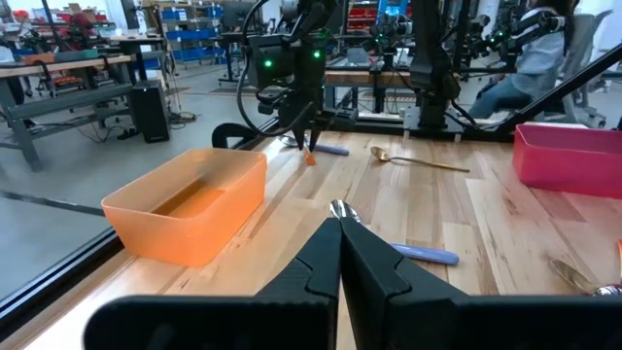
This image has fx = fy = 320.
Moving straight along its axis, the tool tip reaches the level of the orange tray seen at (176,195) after 319 millimeters.
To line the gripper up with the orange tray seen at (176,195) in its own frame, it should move 208 millimeters left and 123 millimeters down.
